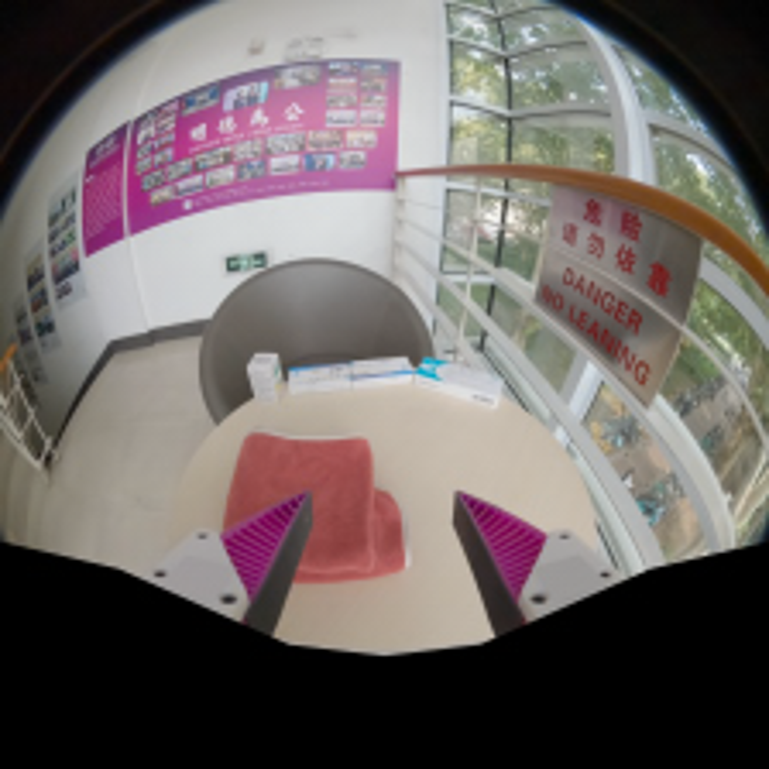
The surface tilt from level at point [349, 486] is 1 deg.
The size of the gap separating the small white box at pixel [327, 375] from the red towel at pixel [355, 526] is 15.3 centimeters.
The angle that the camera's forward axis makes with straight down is 52 deg.
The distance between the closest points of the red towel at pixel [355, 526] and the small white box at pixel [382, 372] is 16.8 centimeters.
